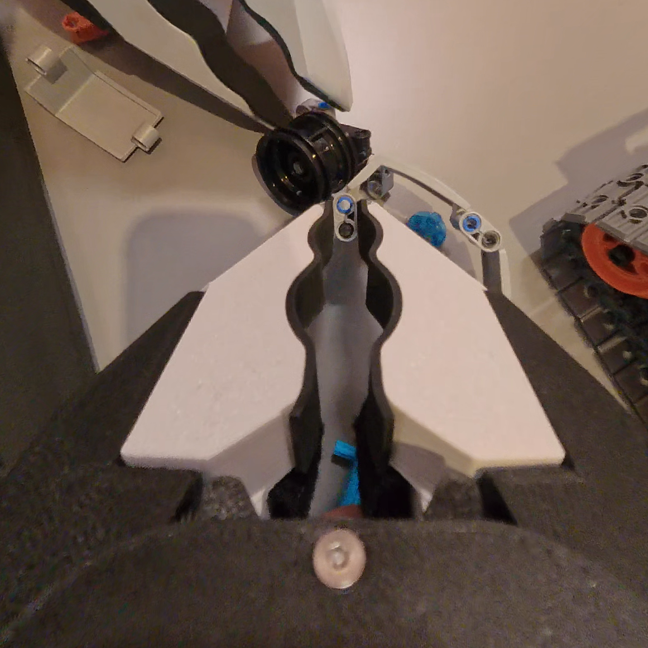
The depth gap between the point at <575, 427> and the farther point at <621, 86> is 10.8 centimetres.
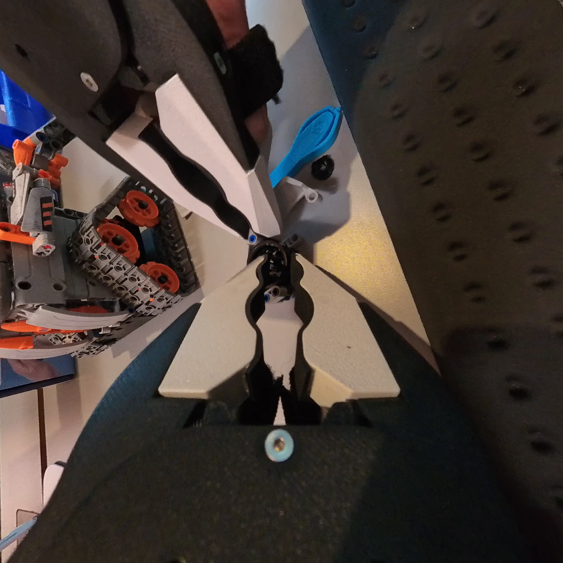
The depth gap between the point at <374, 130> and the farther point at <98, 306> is 5.6 centimetres.
